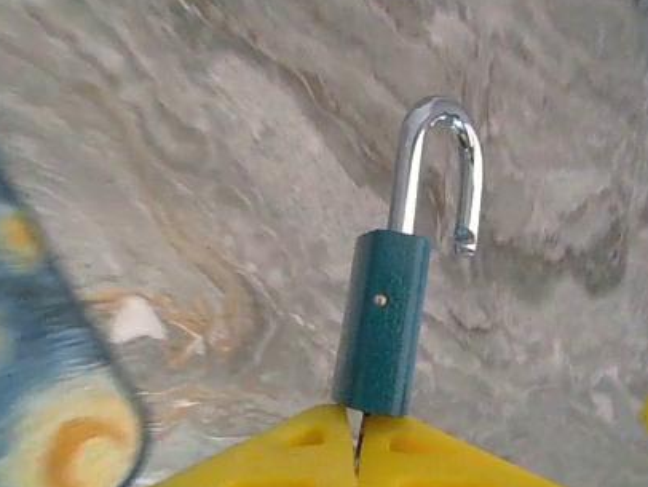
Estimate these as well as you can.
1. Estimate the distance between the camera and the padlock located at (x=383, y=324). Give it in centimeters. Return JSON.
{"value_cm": 8.4}
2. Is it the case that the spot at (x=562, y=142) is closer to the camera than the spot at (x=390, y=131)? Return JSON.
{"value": false}
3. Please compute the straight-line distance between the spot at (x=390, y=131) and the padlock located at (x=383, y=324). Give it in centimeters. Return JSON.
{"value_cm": 28.5}
